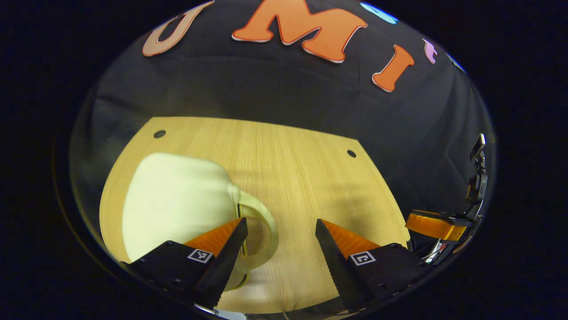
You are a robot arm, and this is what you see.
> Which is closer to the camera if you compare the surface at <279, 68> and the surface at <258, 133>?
the surface at <279, 68>
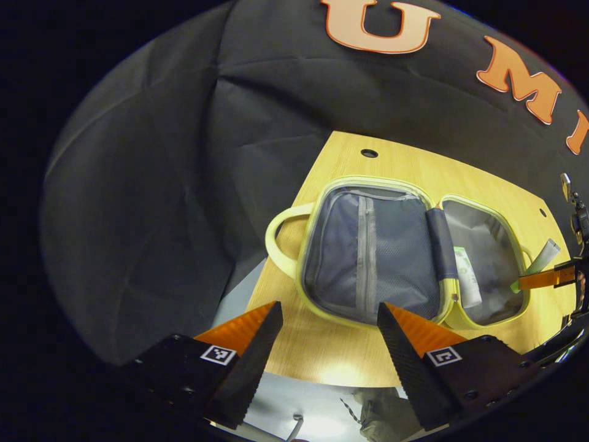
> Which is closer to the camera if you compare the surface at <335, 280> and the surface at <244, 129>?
the surface at <335, 280>
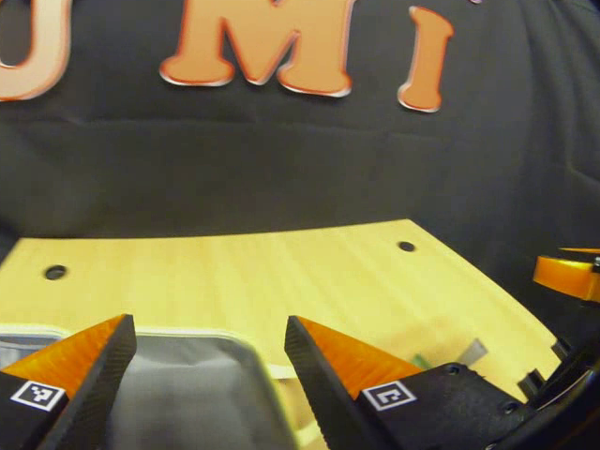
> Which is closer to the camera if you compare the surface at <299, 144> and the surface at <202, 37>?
the surface at <202, 37>
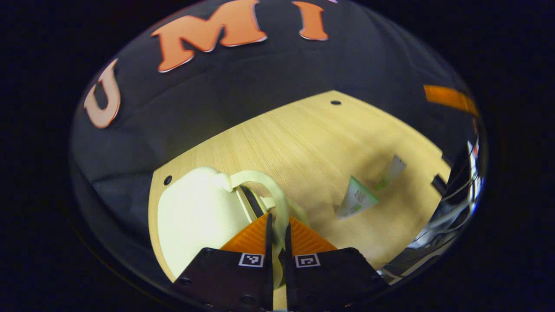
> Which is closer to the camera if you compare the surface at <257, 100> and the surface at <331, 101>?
the surface at <331, 101>
